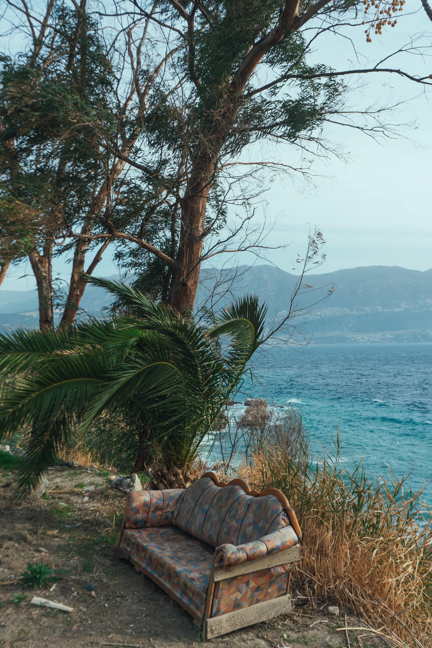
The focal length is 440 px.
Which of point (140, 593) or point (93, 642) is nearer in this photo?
point (93, 642)

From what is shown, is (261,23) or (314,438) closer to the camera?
(261,23)

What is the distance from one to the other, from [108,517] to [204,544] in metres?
1.66

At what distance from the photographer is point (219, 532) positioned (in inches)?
143

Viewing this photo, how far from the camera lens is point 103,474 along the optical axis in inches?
270

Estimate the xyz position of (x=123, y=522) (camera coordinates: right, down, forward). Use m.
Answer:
(-0.84, 1.82, 4.04)

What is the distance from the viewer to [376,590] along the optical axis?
3586 mm

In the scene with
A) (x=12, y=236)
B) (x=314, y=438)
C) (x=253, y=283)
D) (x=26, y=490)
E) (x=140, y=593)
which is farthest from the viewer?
(x=314, y=438)

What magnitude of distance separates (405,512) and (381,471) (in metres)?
14.6

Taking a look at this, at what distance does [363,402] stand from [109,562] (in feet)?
114

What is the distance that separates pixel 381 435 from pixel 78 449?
20616 millimetres

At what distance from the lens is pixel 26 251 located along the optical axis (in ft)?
18.7

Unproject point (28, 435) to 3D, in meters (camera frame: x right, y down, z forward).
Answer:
(-1.91, 1.13, 4.49)

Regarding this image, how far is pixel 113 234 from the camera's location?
6926mm

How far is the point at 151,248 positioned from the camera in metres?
7.14

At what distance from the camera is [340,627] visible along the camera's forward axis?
3.23m

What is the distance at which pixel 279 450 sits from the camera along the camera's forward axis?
16.7ft

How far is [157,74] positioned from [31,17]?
10.2ft

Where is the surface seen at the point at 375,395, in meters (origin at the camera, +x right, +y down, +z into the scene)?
(14.15, 6.37, 39.28)

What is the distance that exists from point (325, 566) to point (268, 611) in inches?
28.8

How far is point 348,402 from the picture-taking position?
3562 centimetres

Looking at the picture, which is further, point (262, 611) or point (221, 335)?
point (221, 335)

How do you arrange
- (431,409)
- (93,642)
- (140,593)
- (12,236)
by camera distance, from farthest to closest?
(431,409), (12,236), (140,593), (93,642)
